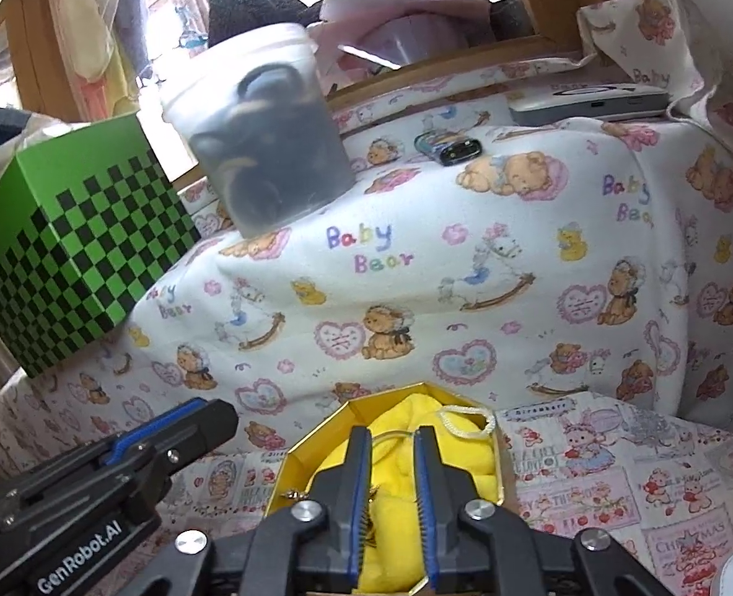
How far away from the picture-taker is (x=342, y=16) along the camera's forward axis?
0.286 metres

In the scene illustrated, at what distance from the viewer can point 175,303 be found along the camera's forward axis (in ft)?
0.680

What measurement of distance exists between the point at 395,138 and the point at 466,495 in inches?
9.01

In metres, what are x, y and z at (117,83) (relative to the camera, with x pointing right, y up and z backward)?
(-0.451, 0.399, -0.494)

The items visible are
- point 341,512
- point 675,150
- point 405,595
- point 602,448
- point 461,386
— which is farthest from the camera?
point 461,386

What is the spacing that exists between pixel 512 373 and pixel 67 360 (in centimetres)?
34.6

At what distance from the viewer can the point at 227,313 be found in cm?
20.7

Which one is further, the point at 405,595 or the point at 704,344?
the point at 704,344

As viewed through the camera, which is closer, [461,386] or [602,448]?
[602,448]

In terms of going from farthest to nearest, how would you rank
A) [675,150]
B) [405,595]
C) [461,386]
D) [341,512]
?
[461,386] → [675,150] → [405,595] → [341,512]

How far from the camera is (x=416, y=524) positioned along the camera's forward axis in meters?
0.117

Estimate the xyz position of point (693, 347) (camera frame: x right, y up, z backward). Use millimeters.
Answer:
(209, -25, -175)

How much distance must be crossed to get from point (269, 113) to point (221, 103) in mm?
25

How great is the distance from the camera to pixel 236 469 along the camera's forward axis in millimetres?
255

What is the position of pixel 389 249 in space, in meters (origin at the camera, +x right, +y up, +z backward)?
(0.010, 0.022, -0.170)

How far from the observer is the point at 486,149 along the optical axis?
0.163m

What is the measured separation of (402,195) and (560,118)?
0.322ft

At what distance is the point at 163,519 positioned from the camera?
232mm

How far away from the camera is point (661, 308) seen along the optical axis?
0.154m

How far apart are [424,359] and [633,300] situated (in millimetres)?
123

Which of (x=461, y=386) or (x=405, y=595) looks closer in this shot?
(x=405, y=595)

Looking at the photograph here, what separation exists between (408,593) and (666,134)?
22.2 cm

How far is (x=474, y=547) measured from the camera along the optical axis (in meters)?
0.064
